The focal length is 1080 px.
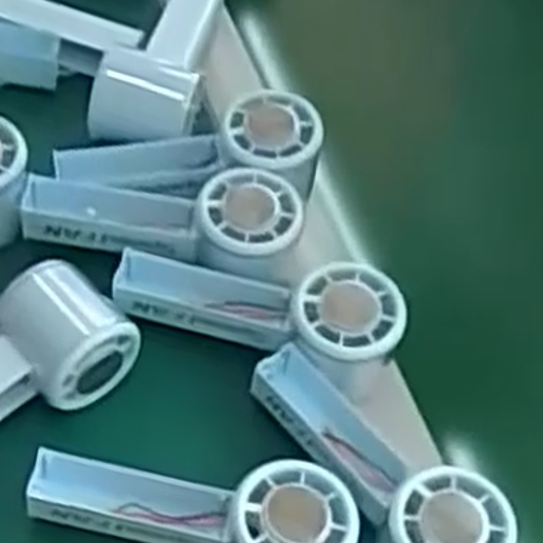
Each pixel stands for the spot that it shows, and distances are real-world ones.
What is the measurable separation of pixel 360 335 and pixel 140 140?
0.606 feet

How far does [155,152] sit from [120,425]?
0.550 feet

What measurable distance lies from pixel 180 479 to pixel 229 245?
5.32 inches

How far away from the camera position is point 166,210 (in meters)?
0.598

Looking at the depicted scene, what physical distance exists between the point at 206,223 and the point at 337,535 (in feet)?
0.604

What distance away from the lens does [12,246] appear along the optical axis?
1.977 ft

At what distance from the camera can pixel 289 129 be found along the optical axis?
0.617 meters

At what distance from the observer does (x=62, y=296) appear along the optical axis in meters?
0.545

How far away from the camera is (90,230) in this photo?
0.595 metres

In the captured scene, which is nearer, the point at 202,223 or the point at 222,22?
the point at 202,223

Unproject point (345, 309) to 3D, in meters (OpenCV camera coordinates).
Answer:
(0.038, 0.020, 0.573)

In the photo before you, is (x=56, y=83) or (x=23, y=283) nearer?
(x=23, y=283)

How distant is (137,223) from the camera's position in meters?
0.598

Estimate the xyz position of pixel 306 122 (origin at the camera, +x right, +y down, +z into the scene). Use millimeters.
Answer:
(19, -83, 618)

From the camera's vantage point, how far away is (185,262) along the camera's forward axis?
0.585m

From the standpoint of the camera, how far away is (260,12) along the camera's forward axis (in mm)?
1739

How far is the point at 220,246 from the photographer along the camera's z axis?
577 millimetres

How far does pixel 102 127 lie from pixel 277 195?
0.120m

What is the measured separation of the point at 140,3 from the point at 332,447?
34.2 cm

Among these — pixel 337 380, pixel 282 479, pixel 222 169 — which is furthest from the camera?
pixel 222 169

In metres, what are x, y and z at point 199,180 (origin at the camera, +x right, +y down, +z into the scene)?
(-0.041, -0.051, 0.617)

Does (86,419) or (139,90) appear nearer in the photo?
(86,419)

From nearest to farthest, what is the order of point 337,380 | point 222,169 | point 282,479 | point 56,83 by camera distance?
point 282,479
point 337,380
point 222,169
point 56,83
